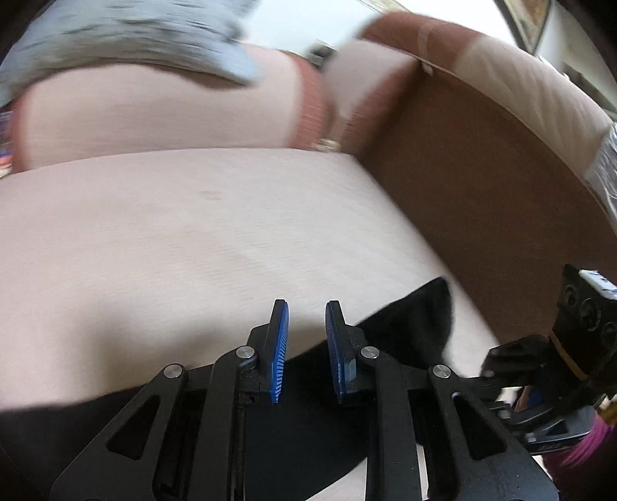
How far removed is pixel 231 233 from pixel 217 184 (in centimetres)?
10.4

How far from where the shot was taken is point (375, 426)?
51 millimetres

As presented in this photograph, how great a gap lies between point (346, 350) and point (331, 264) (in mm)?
229

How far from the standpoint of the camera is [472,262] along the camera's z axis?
0.415 m

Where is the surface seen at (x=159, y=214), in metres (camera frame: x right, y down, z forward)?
(-0.186, -0.049, 0.254)

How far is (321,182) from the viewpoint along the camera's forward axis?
0.444 m

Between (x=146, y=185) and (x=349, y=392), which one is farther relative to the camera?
(x=146, y=185)

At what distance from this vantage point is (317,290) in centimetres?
27.4

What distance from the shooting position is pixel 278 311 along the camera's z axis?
0.107 m

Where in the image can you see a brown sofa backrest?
(482, 200)

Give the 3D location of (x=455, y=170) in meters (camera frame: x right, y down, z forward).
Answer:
(0.329, -0.185, 0.430)

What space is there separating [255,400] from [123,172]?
0.383 meters

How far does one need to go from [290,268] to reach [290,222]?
0.082 metres

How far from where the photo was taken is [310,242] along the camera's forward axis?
1.056ft

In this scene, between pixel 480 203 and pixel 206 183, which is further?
pixel 480 203

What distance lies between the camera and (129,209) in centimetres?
23.9

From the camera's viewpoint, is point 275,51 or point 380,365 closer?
point 380,365

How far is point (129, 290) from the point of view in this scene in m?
0.184

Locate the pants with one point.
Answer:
(409, 332)
